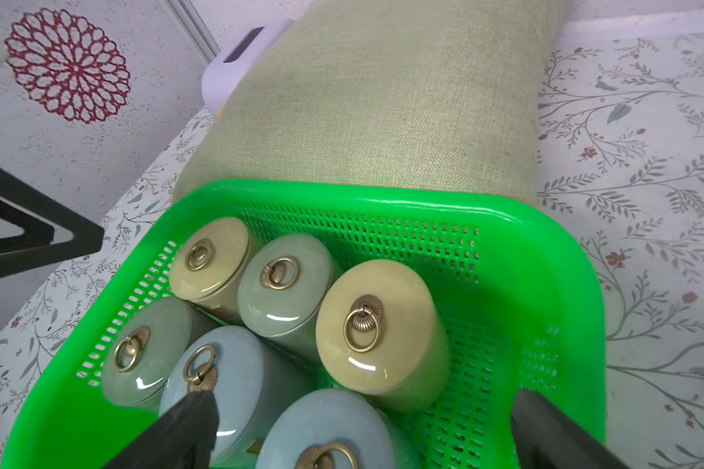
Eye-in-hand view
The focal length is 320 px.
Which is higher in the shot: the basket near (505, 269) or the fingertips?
In the shot, the basket near (505, 269) appears higher than the fingertips.
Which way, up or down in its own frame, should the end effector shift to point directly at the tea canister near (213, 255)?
In gripper coordinates, the vertical direction toward the tea canister near (213, 255) is down.
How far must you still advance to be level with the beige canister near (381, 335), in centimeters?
About 7.7 centimeters.
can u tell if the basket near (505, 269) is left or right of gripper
Confirmed: right.
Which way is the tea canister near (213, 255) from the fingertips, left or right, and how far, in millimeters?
Just about 133 millimeters to the left.
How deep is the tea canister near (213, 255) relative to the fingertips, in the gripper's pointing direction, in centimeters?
Approx. 17.5 centimeters.
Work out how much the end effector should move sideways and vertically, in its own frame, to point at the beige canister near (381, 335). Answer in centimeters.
It's 0.9 centimeters to the right and 4.5 centimeters down.
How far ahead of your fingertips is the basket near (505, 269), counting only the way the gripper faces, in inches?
Around 5.1 inches forward.
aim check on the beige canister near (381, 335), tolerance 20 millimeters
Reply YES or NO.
NO
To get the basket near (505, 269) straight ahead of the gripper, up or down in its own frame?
To aim directly at the basket near (505, 269), the end effector must shift, in its own frame, down.
